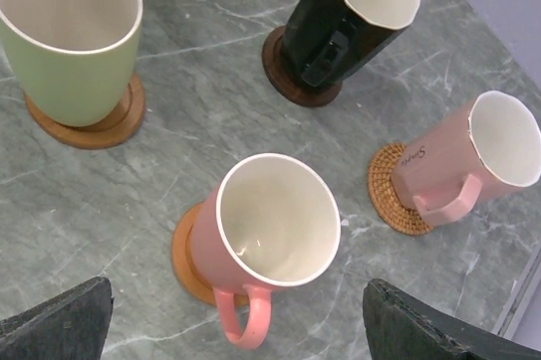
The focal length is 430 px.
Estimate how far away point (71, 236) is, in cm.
31.4
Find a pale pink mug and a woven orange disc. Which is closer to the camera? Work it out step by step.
Pale pink mug: at (472, 161), depth ≈ 32.7 cm
Woven orange disc: at (402, 218), depth ≈ 42.7 cm
Compare the depths: 32.7 < 42.7
Answer: pale pink mug
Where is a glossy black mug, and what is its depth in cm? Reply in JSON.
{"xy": [340, 30], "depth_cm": 32.8}
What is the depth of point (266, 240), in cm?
34.1
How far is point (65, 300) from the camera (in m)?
0.12
